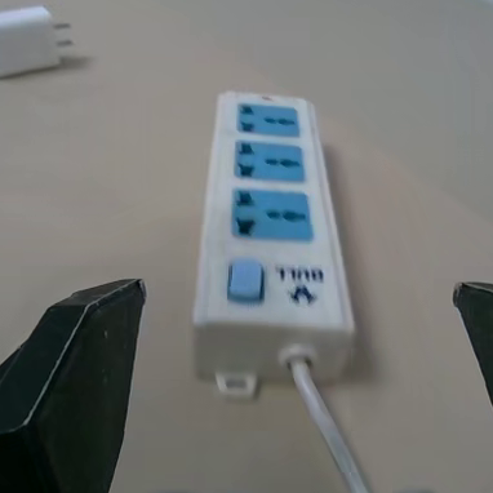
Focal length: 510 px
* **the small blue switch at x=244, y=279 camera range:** 17.4 centimeters
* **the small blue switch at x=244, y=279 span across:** 1.2 centimeters
